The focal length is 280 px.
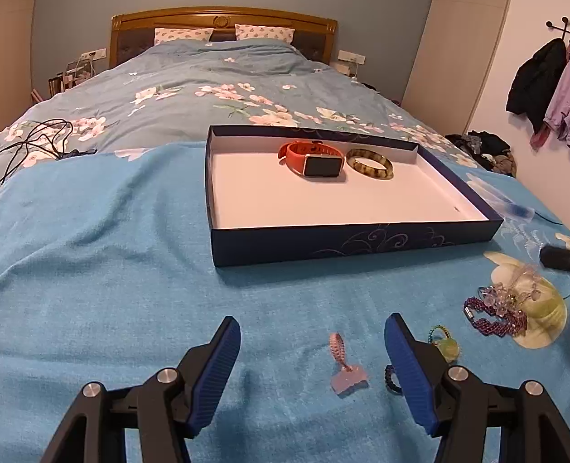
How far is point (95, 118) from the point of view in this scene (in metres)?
0.667

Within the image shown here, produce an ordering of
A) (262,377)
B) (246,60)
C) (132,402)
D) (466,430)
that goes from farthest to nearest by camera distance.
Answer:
(246,60) > (262,377) > (132,402) > (466,430)

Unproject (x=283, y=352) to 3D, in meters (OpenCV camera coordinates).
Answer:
(-0.002, 0.065, 0.142)

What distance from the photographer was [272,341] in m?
0.146

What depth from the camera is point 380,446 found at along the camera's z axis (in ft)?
0.336

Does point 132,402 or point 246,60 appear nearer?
point 132,402

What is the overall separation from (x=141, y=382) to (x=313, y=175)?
9.63 inches

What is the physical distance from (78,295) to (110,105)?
842mm

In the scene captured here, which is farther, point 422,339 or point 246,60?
point 246,60

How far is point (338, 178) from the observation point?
0.979 feet

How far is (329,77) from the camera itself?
1.453m

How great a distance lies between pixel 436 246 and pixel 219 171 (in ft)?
0.739

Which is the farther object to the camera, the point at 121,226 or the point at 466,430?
the point at 121,226

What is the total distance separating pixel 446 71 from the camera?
1.769 meters

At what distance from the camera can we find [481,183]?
0.394m

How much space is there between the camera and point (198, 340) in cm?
13.9

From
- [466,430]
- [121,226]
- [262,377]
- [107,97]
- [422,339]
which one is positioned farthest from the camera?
[107,97]

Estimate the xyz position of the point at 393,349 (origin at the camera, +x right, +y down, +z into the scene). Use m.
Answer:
(0.043, 0.047, 0.100)

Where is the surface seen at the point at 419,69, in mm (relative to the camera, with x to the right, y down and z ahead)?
(1210, -1560, 2080)

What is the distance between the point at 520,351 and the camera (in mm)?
148

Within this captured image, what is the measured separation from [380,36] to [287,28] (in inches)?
35.13

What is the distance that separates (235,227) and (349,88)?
130.1 cm

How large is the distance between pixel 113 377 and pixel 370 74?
273.8 cm
